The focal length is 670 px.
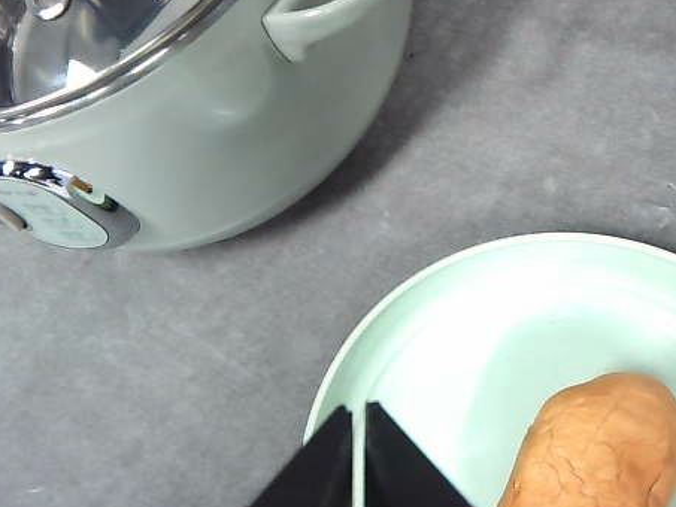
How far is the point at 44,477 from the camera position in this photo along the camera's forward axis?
33.9 cm

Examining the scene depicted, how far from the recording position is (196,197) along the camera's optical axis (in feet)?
0.939

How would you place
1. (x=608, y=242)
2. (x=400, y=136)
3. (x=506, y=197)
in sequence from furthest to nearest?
(x=400, y=136)
(x=506, y=197)
(x=608, y=242)

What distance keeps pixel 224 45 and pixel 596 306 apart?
17.9 cm

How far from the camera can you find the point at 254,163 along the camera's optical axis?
281 mm

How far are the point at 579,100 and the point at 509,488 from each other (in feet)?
0.618

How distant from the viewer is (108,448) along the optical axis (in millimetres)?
334

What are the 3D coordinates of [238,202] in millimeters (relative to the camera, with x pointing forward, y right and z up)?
(298, -44, 23)

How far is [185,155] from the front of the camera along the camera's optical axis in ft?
0.864

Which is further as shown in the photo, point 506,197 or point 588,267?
point 506,197

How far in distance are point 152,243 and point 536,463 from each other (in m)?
0.195

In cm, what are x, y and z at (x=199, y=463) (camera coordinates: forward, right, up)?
(31.6, -6.5, -9.8)

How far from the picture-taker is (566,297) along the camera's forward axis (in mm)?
282

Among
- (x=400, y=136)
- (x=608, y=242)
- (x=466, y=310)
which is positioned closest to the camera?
(x=608, y=242)

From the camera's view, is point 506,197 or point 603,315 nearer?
point 603,315

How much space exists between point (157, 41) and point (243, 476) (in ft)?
0.625

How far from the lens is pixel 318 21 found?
231 mm

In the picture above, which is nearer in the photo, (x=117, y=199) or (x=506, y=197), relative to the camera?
(x=117, y=199)

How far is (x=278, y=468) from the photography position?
11.97 inches

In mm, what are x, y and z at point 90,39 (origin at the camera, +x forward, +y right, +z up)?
(384, -138, 119)

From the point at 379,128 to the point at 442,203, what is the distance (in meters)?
0.056

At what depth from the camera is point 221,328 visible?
338mm

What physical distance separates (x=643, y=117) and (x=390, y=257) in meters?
0.132
